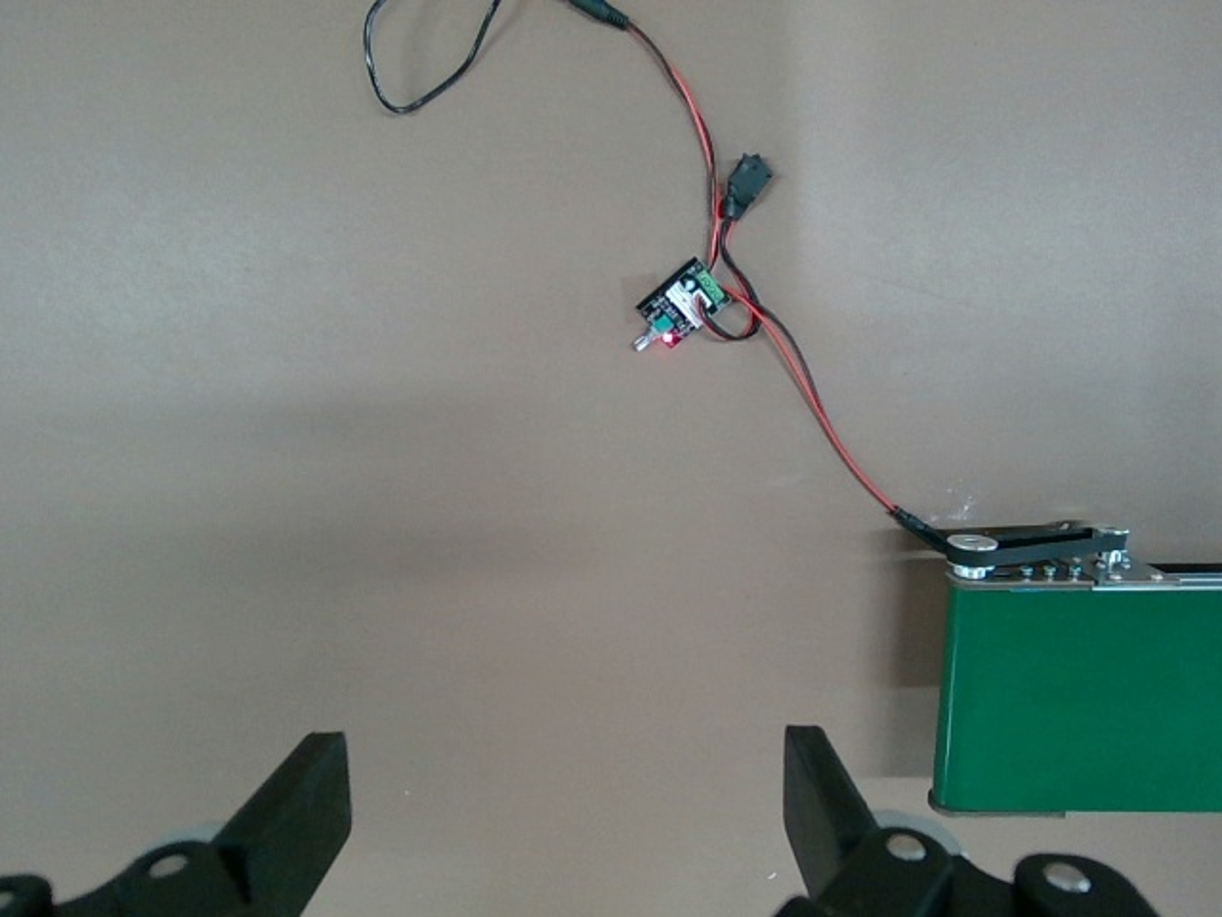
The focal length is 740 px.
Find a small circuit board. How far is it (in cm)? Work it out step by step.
Location: (676, 306)
Edge pixels: (636, 344), (713, 277)
Apparent span = sqrt((713 - 636)^2 + (344 - 277)^2) = 102 px
Actual span: about 6.5 cm
Distance = focal length * actual span / apparent span = 740 * 6.5 / 102 = 47.2 cm
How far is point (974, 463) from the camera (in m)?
0.494
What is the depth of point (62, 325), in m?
0.488
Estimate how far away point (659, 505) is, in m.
0.504
